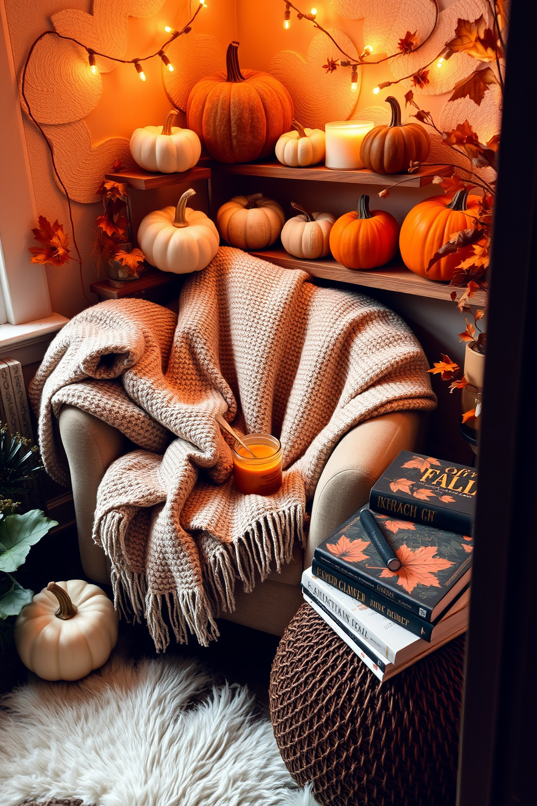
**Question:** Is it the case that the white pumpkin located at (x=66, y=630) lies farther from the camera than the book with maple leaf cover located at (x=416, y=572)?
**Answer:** Yes.

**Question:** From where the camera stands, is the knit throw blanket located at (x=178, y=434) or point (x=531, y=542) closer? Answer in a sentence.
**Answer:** Of point (x=531, y=542) and the knit throw blanket located at (x=178, y=434), the one nearer the lens is point (x=531, y=542).

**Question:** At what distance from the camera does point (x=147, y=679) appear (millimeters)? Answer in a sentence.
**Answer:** The camera sees point (x=147, y=679) at a depth of 1833 mm.

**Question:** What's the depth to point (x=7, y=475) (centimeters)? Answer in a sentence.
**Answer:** Looking through the camera, point (x=7, y=475) is about 193.8 cm away.

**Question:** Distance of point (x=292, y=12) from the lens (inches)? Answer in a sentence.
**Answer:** From where the picture was taken, point (x=292, y=12) is about 85.0 in away.

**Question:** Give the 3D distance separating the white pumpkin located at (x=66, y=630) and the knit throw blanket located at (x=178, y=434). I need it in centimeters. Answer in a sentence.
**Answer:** distance from the white pumpkin located at (x=66, y=630) to the knit throw blanket located at (x=178, y=434) is roughly 42.2 cm

